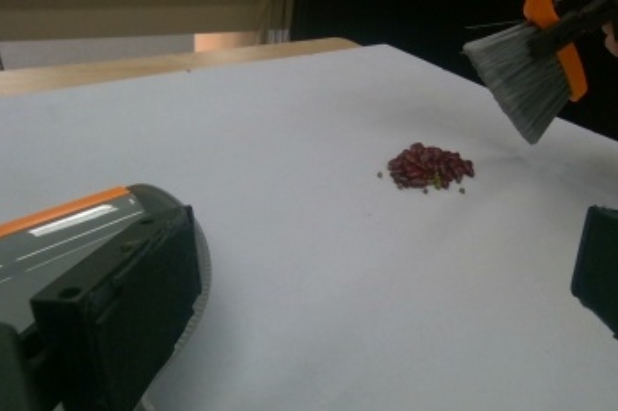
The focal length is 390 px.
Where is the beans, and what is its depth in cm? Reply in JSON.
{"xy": [431, 166], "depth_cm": 36.0}
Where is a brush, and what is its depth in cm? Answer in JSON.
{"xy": [524, 75], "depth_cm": 35.7}
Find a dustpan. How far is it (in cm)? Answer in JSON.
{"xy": [47, 235], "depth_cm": 21.0}
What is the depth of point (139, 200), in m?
0.241
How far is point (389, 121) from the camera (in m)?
0.434
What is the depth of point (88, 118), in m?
0.318
